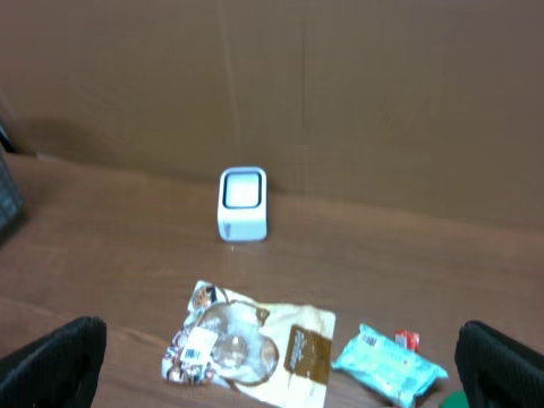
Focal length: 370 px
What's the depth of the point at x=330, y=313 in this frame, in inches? 22.6 in
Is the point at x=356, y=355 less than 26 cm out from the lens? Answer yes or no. No
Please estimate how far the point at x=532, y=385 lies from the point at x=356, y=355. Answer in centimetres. 47.6 cm
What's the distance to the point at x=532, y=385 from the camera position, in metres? 0.065 m
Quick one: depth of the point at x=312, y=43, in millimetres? 585 mm
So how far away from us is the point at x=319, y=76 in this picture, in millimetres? 617 mm
